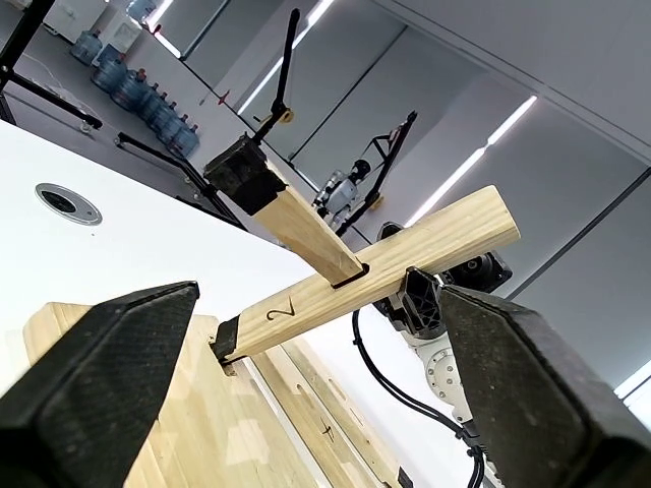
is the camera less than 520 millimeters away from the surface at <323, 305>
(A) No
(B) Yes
B
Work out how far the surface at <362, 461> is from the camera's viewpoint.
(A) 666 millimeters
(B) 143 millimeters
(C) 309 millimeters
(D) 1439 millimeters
C
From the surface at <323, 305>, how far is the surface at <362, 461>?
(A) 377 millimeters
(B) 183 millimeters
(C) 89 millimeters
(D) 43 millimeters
B
